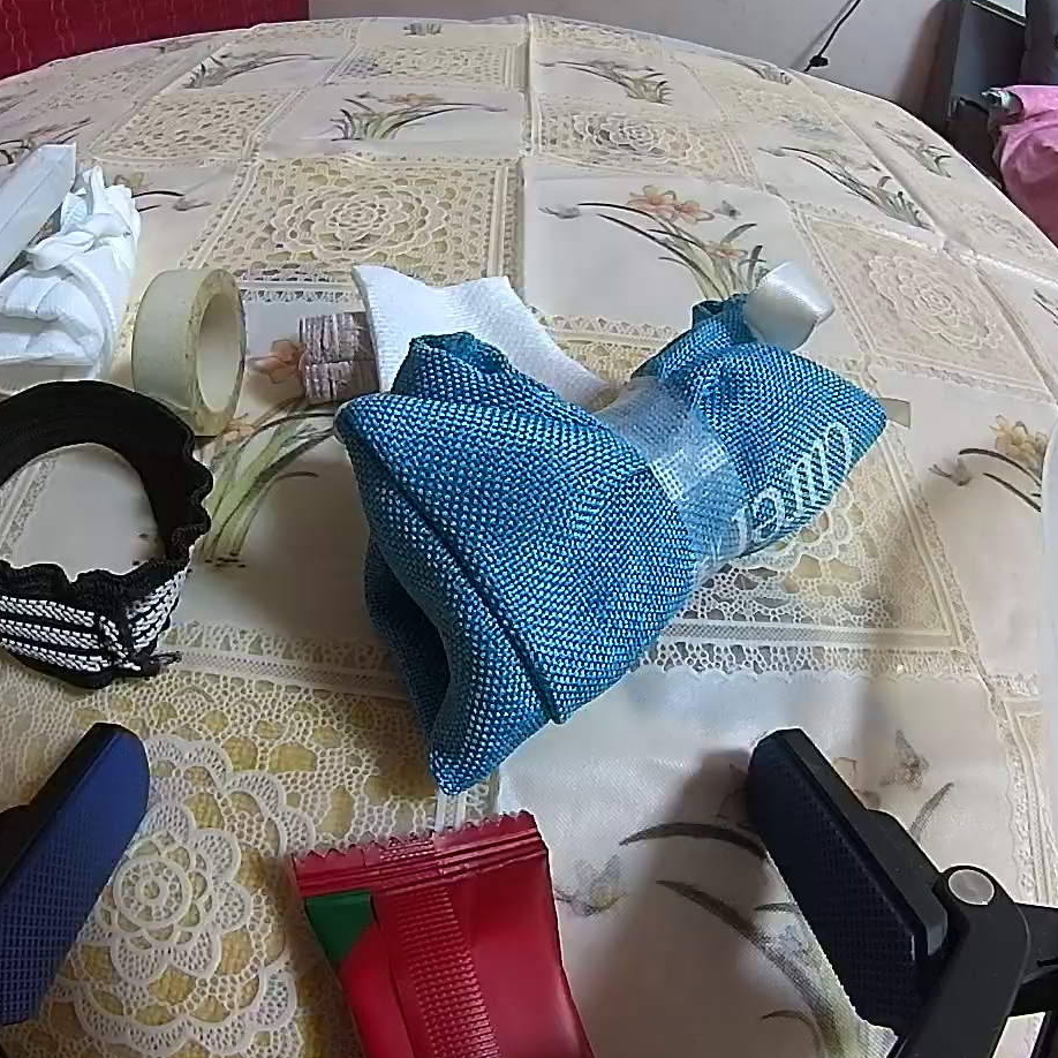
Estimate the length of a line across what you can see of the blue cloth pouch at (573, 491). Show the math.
Actual span ≈ 5.5 cm
Edge pixels: (445, 336), (675, 614)
Span in pixels = sqrt((675 - 445)^2 + (614 - 336)^2) = 361 px
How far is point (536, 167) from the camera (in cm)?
24.0
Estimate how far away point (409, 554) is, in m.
0.096
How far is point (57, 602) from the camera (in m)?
0.103
